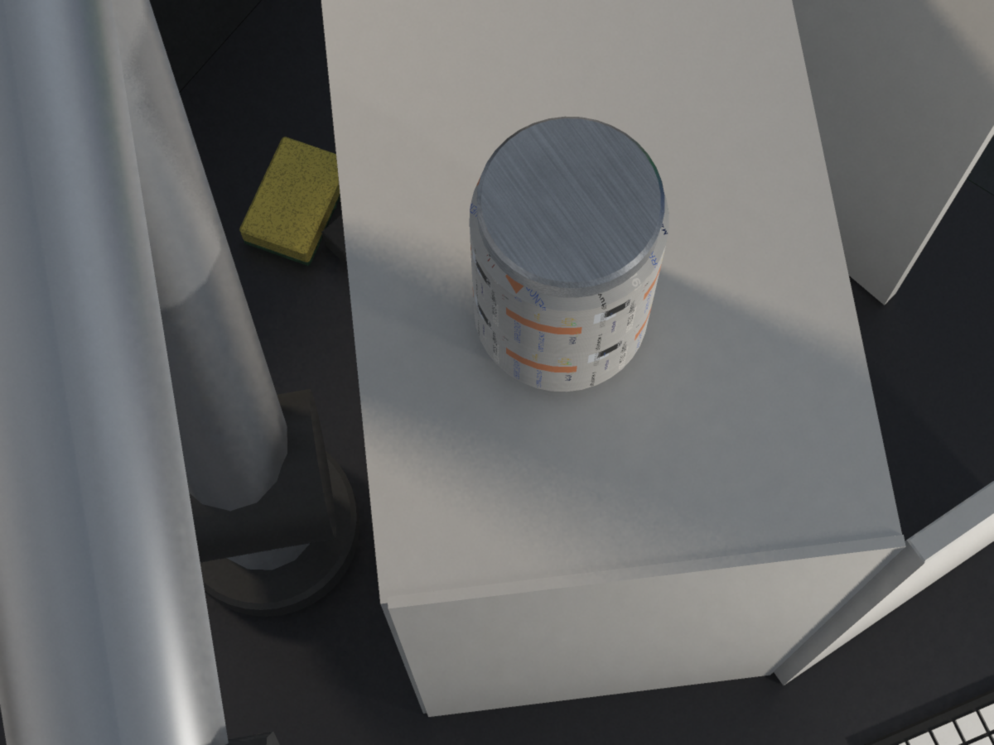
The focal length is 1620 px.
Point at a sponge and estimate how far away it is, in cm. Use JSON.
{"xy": [293, 202], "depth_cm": 128.6}
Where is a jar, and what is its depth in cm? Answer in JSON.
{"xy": [566, 252], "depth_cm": 68.8}
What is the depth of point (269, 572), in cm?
118.1
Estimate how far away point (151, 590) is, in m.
0.573
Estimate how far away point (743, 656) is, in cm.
107.8
